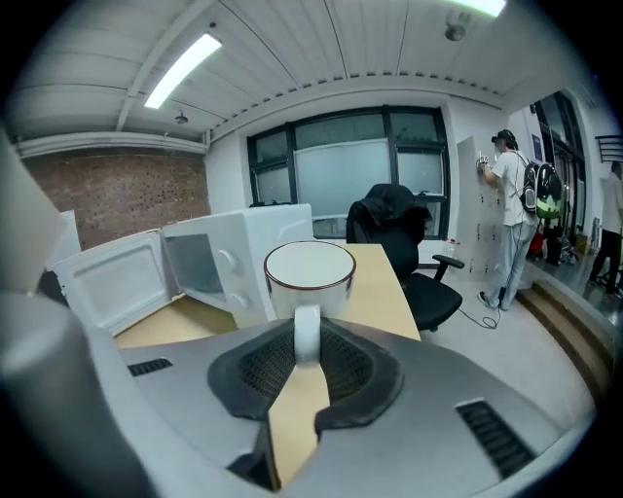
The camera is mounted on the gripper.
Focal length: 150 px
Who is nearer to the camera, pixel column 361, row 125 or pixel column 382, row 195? pixel column 382, row 195
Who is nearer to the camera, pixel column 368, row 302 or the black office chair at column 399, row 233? pixel column 368, row 302
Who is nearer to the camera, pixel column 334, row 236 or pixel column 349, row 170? pixel column 349, row 170
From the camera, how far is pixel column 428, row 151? around 5.8 feet
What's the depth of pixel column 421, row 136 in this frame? around 5.8 feet
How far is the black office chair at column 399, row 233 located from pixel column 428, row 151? around 7.0 feet
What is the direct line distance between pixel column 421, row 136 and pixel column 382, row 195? around 7.3 feet
